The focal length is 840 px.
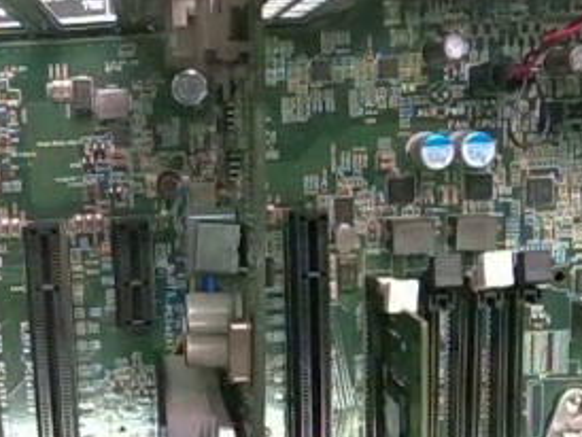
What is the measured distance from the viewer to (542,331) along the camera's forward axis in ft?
0.71

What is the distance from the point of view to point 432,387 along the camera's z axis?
20.9 centimetres

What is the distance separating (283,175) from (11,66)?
69mm

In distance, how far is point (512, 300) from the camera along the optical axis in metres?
0.21

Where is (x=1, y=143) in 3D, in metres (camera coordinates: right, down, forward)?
(-0.068, -0.018, 0.189)

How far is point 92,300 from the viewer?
197 millimetres

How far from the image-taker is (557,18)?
0.21m

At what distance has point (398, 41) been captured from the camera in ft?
0.67

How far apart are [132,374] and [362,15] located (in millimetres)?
101

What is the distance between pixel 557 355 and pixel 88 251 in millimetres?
118

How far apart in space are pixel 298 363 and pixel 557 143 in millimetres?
81

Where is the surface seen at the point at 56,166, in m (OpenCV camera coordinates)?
(-0.055, -0.012, 0.192)

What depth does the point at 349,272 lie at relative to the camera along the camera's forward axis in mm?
206

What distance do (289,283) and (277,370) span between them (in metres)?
0.02

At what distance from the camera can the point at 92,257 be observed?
0.20 m

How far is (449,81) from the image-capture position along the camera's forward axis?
0.676ft

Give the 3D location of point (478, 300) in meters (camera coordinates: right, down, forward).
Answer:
(0.043, 0.019, 0.203)

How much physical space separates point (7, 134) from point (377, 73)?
0.09m
